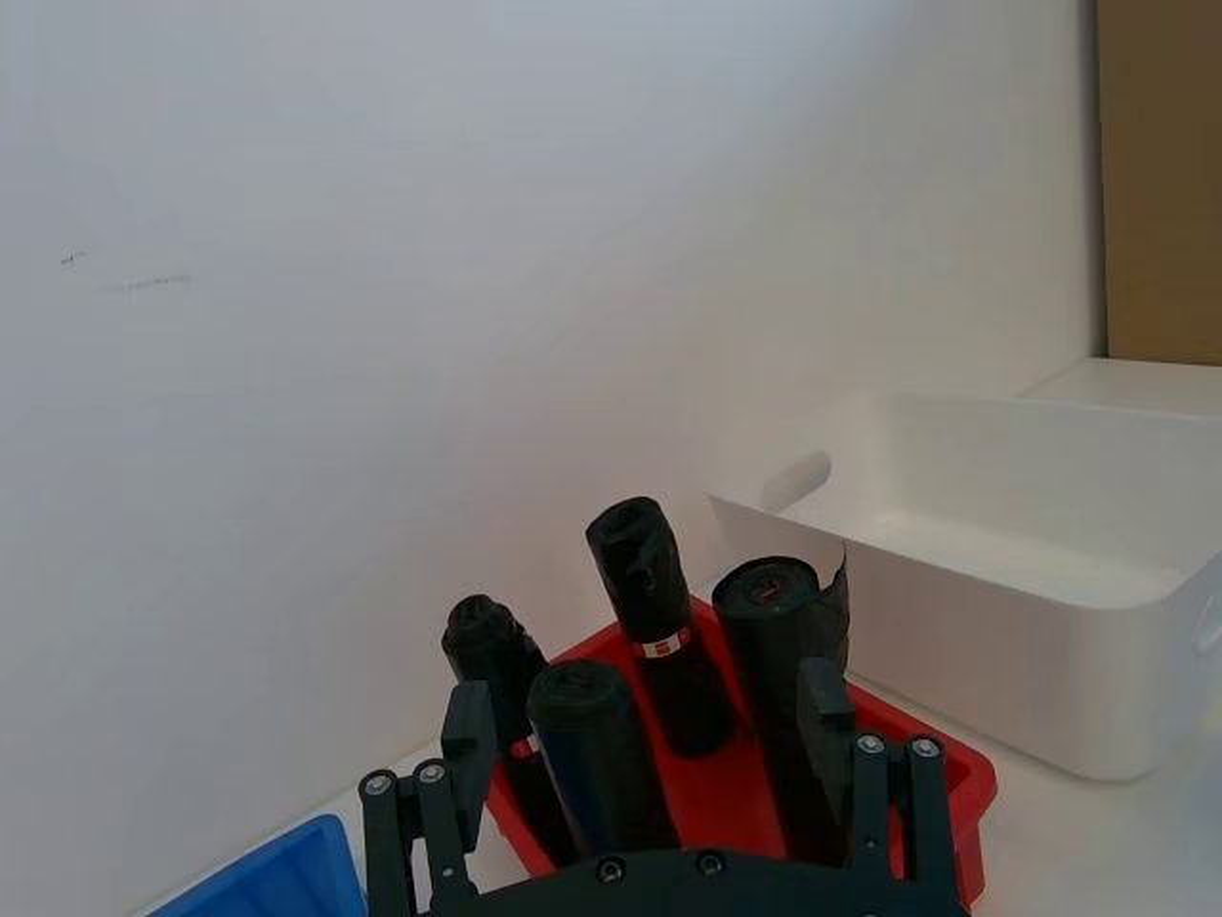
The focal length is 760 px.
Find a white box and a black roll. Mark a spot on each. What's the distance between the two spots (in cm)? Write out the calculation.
White box: at (1033, 543), depth ≈ 53.8 cm
Black roll: at (631, 539), depth ≈ 39.3 cm
Gap in the image plane ≈ 29.4 cm
Depth gap = 53.8 − 39.3 = 14.5 cm
Straight-line distance = √(gap in the image plane² + depth gap²) = √(29.4² + 14.5²) = 32.8 cm
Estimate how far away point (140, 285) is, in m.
0.41
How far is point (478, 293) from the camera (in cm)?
50.2
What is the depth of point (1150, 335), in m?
0.77
